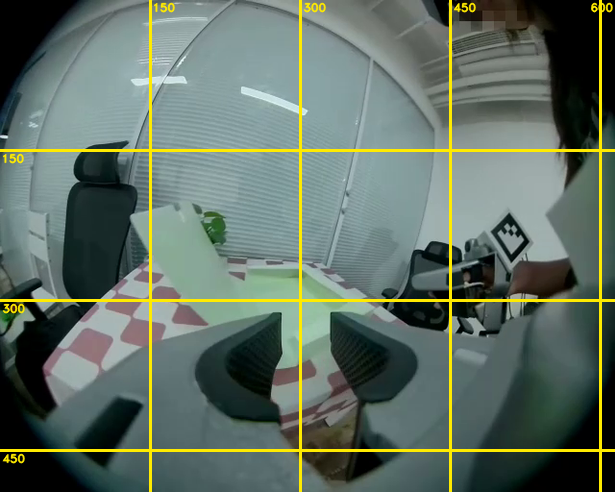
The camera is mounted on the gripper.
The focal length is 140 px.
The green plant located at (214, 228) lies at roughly 447 millimetres from the camera.
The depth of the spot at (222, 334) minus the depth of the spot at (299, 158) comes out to -602 millimetres.
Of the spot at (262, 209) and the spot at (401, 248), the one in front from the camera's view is the spot at (262, 209).
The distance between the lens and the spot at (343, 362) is 78 millimetres.
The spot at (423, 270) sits 1083 millimetres from the camera.
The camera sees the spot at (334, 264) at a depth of 934 millimetres.
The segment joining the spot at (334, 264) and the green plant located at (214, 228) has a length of 718 millimetres.
